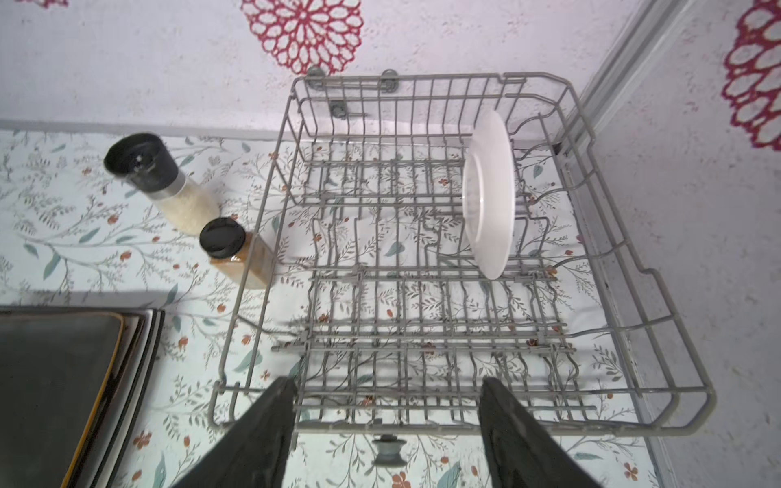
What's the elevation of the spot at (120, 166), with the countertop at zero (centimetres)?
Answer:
12.4 centimeters
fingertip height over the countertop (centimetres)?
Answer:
24.8 centimeters
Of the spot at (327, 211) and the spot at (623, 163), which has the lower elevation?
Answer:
the spot at (327, 211)
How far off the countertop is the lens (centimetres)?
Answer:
35.5 centimeters
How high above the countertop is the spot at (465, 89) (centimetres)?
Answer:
7.5 centimeters
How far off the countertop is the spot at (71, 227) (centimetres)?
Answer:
0.0 centimeters
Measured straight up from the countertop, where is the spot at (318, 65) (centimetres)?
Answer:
10.1 centimeters
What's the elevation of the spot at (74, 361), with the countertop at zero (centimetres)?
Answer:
5.6 centimeters
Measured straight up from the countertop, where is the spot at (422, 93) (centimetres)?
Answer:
6.8 centimeters
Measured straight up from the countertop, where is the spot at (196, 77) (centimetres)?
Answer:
7.6 centimeters
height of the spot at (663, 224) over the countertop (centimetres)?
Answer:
6.6 centimeters
